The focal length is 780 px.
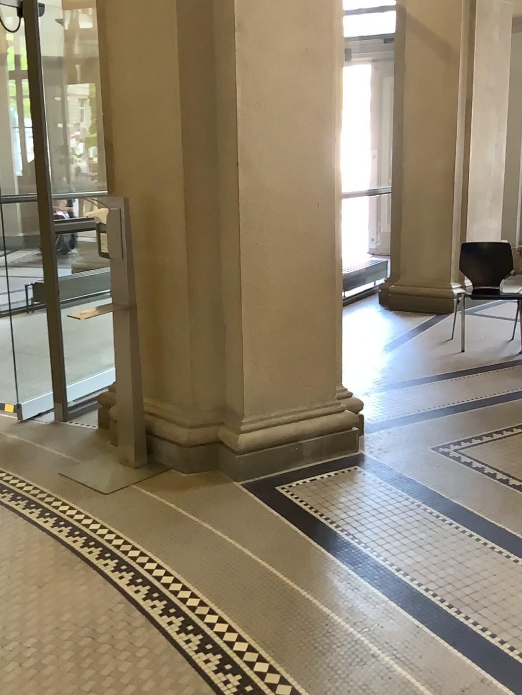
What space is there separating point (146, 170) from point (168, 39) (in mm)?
624

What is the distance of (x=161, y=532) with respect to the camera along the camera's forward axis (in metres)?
3.27

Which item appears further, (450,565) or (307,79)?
(307,79)

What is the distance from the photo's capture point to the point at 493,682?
2304 millimetres

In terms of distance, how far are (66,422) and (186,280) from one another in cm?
137

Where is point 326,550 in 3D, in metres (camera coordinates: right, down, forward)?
(0.26, 0.79, 3.08)

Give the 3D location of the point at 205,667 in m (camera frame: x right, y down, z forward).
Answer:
(-0.17, 0.97, 2.41)

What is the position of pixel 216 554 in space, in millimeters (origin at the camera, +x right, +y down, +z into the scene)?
(-173, 804, 3079)

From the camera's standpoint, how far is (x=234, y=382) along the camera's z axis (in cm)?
380

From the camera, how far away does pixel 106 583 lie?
114 inches

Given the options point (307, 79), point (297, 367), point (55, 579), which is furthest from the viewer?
point (297, 367)

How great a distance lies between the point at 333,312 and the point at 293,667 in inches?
77.0

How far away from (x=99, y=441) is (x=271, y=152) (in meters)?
1.86

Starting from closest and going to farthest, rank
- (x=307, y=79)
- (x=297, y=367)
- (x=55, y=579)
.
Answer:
(x=55, y=579)
(x=307, y=79)
(x=297, y=367)

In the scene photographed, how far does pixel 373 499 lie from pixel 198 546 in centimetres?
86

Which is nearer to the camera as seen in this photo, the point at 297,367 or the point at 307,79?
the point at 307,79

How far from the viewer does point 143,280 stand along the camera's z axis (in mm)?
3973

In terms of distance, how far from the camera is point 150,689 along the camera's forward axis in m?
2.33

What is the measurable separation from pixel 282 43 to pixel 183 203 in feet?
2.88

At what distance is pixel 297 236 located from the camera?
148 inches

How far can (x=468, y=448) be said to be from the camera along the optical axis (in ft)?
13.5

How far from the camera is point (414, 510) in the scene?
3.41m
